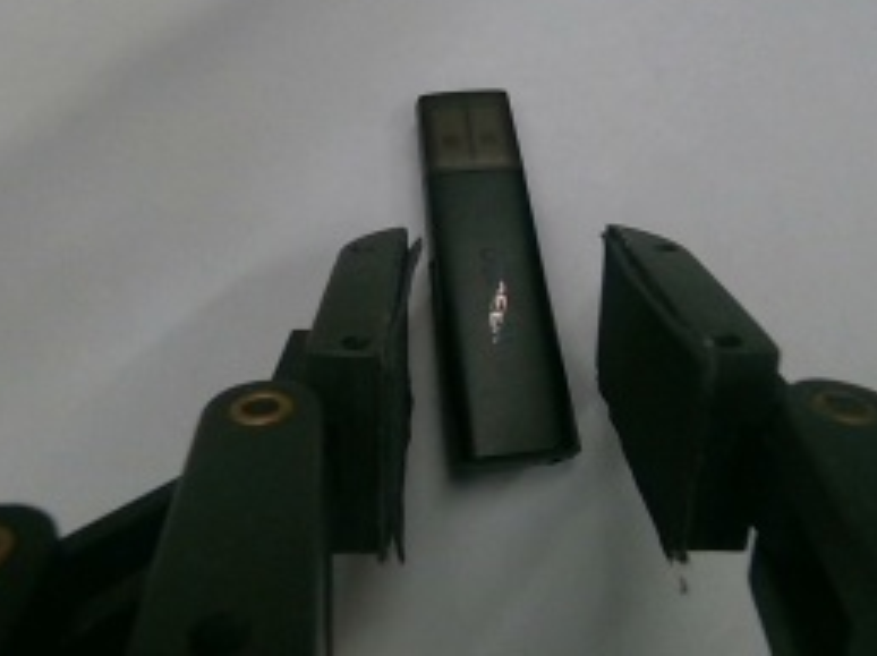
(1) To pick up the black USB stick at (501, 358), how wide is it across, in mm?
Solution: roughly 16 mm
